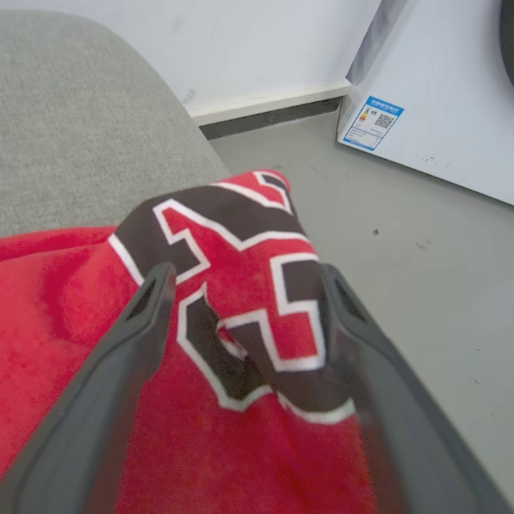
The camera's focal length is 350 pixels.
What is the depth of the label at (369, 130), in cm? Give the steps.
Actual size ≈ 10.2 cm
Endpoints: (360, 146), (386, 102)
Size in the image = √((386 - 360)² + (146 - 102)²) = 51 px
Depth = focal length × actual size / size in the image = 350 × 10.2 / 51 = 70.0 cm
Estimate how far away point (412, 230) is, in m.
0.703
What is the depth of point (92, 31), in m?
0.250
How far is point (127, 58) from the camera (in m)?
0.247
